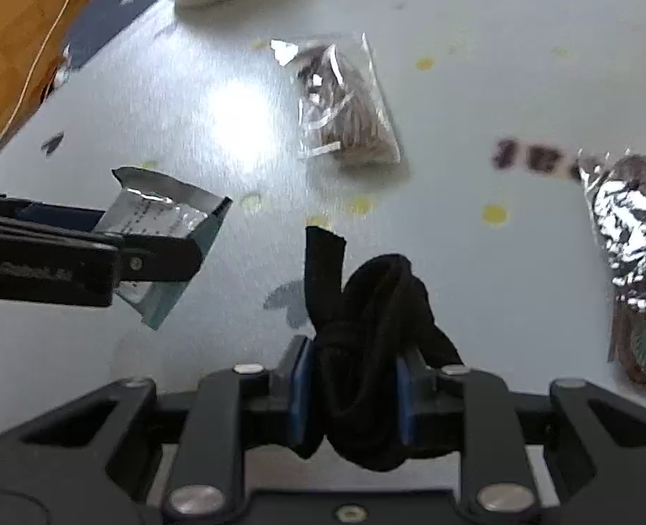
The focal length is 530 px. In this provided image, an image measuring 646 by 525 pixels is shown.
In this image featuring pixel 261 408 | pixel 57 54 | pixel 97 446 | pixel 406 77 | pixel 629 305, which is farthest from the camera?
pixel 57 54

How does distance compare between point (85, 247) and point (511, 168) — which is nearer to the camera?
point (85, 247)

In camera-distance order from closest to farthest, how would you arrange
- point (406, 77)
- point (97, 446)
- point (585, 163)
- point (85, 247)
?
point (97, 446)
point (85, 247)
point (585, 163)
point (406, 77)

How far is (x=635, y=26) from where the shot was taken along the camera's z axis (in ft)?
1.06

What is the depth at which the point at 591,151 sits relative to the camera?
0.27 metres

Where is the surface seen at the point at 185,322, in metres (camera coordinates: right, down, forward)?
(-0.077, 0.034, 0.288)

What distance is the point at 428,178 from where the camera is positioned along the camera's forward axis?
297 millimetres

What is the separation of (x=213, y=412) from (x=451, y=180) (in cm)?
24.0

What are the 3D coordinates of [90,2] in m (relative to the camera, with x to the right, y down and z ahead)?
(-0.505, -0.538, 0.941)

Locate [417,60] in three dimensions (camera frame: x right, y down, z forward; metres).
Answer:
(0.069, -0.150, 0.367)

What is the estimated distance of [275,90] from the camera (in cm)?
39.3

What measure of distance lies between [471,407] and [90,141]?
446mm

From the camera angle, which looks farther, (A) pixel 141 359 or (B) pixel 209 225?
(A) pixel 141 359

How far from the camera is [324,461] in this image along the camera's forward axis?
8.63 inches

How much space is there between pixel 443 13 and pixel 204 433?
41.3 cm

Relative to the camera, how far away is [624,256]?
0.719ft

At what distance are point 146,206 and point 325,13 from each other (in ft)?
1.00

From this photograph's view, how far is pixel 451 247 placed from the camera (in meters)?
0.27

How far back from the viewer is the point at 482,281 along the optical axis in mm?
249

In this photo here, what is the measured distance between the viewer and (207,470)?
66 mm

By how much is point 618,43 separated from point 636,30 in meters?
0.03

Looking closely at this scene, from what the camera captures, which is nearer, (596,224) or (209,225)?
(209,225)

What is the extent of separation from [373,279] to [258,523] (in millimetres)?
88
